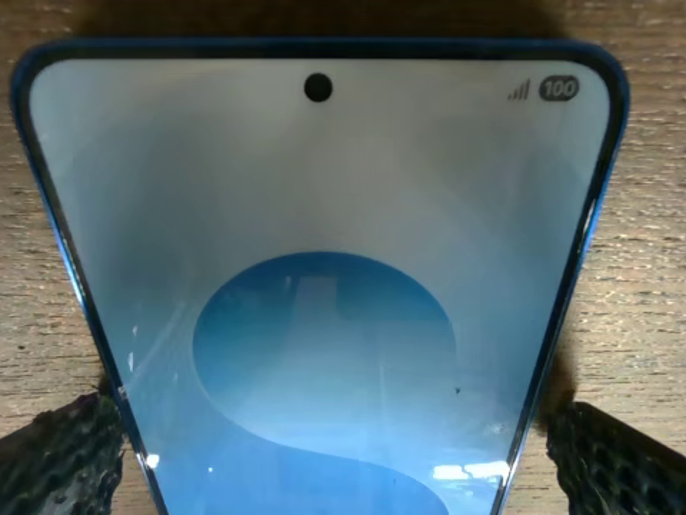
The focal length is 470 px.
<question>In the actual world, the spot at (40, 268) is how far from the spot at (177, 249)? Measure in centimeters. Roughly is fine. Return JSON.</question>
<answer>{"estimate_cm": 3}</answer>
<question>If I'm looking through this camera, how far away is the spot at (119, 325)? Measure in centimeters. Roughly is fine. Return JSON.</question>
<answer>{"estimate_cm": 7}</answer>
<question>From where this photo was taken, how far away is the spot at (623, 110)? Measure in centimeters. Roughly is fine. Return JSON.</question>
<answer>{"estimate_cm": 6}</answer>
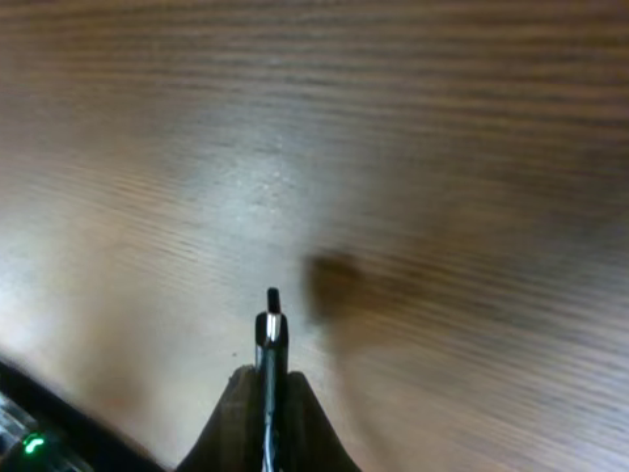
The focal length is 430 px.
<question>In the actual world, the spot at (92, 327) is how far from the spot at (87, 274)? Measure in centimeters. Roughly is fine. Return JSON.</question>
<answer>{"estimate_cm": 5}</answer>
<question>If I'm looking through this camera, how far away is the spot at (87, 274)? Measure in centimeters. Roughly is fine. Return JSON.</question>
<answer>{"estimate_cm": 14}</answer>
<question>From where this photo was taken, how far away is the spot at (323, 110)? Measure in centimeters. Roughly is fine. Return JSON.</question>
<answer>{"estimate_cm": 6}</answer>
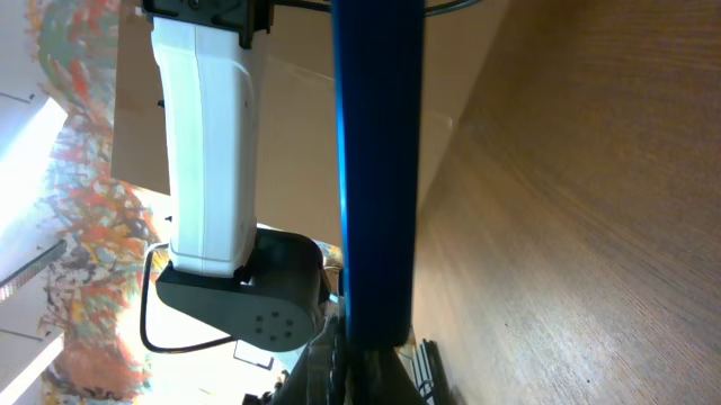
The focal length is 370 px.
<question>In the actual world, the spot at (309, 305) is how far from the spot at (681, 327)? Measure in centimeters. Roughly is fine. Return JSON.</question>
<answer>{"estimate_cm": 28}</answer>
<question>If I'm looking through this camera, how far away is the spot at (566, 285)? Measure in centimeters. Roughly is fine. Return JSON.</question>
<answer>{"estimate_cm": 38}</answer>
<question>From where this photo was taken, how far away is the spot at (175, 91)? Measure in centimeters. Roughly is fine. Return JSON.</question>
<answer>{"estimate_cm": 22}</answer>
